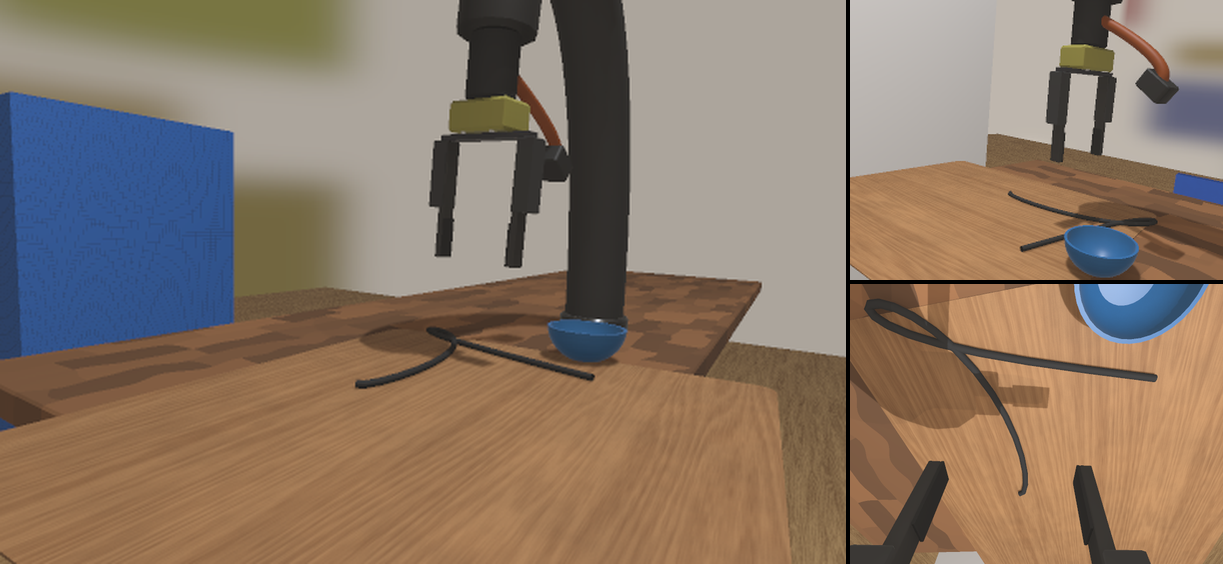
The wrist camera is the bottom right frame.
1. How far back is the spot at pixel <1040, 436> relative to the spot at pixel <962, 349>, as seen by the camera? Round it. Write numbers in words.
six centimetres
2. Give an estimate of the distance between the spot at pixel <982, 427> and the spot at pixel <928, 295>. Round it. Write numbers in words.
thirteen centimetres
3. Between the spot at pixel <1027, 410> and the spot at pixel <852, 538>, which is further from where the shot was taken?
the spot at pixel <852, 538>
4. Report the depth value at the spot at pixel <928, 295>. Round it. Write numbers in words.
seventeen centimetres
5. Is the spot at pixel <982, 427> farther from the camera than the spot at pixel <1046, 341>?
yes
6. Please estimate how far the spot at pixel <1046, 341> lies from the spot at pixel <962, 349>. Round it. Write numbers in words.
seven centimetres
